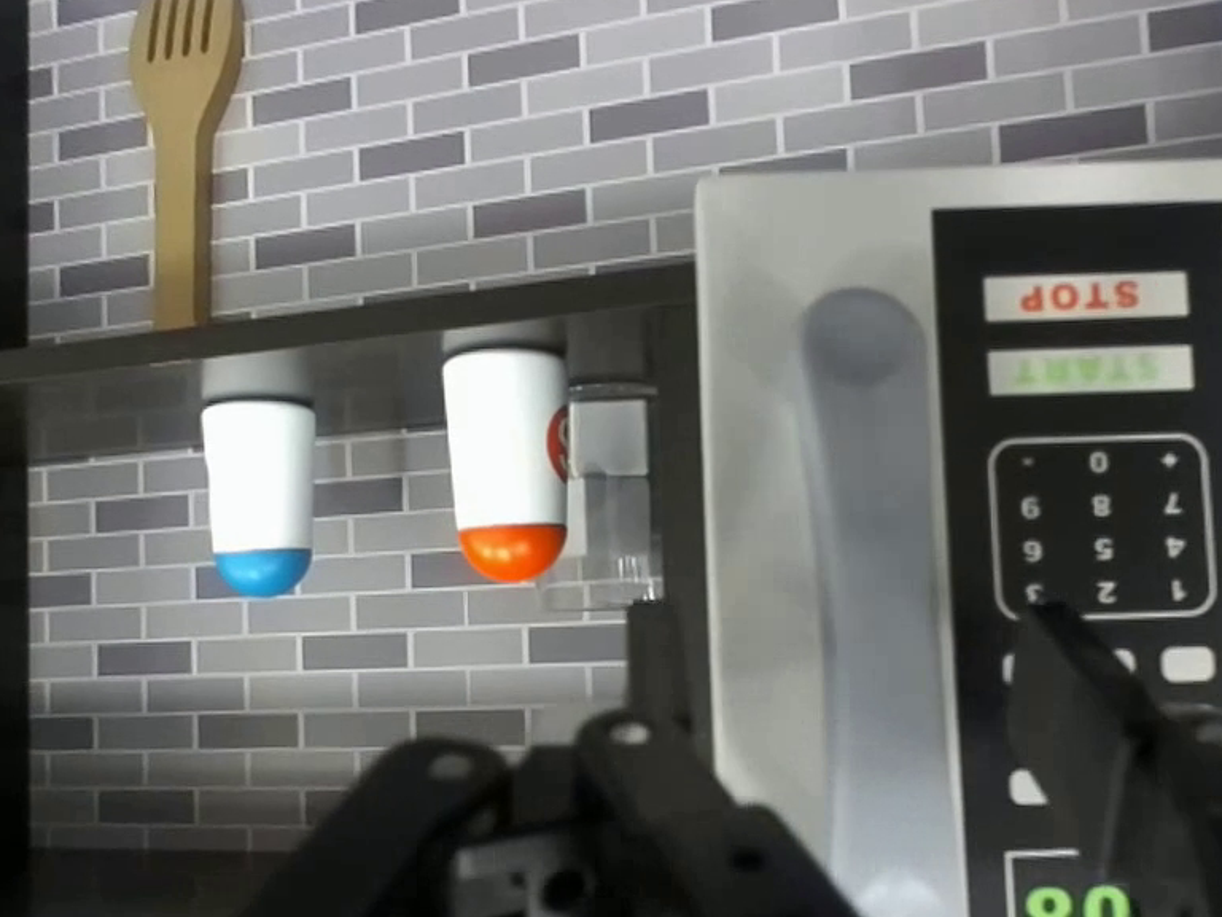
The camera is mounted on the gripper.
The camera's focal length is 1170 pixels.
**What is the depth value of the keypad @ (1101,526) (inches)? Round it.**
7 inches

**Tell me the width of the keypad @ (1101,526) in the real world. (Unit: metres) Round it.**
0.03 metres

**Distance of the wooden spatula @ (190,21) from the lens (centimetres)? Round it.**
43 centimetres

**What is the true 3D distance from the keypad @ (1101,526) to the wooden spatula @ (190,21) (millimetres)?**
396 millimetres

